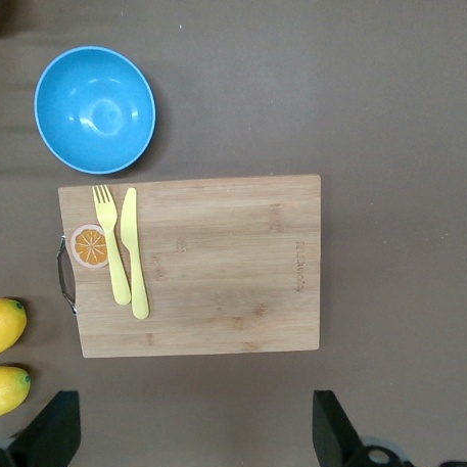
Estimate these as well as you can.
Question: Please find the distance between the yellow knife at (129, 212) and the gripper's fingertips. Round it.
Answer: 37 cm

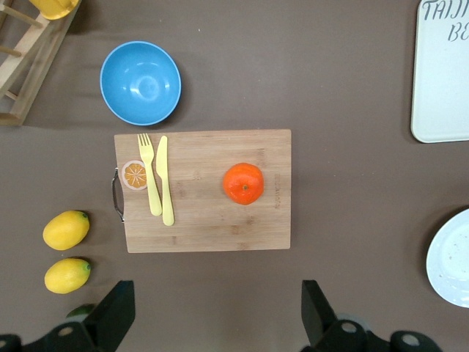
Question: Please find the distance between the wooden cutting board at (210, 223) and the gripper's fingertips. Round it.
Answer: 40 cm

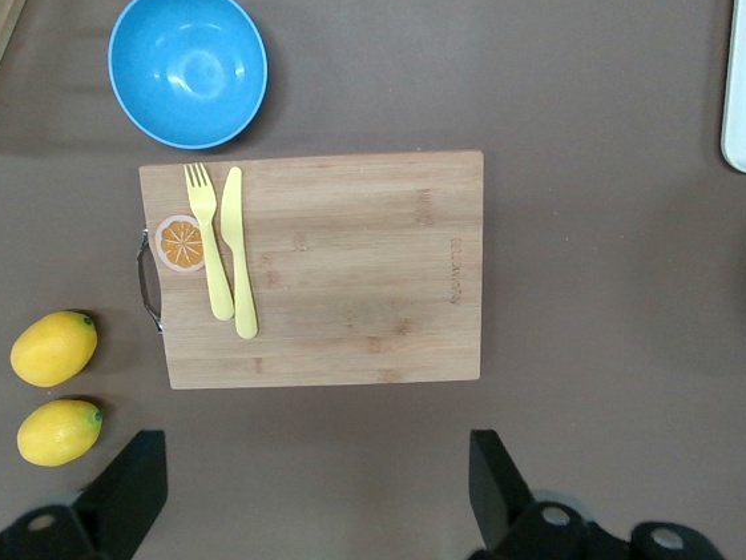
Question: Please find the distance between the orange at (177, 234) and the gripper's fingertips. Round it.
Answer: 38 cm

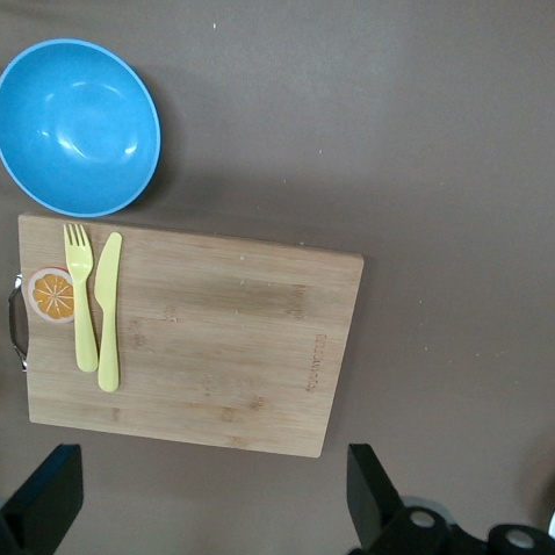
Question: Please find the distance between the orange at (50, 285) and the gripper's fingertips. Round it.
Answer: 34 cm

